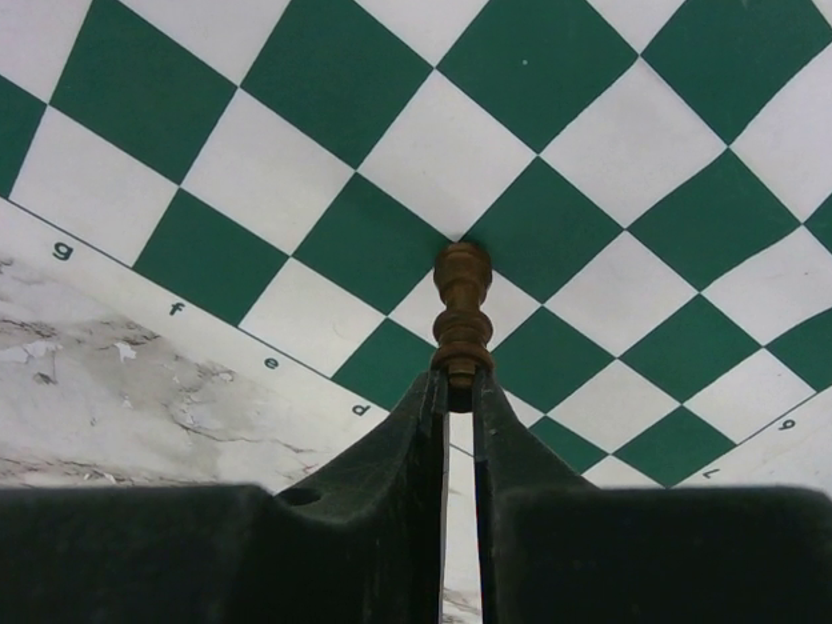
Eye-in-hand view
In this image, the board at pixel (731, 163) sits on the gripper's right.
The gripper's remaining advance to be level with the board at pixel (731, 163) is 2.3 in.
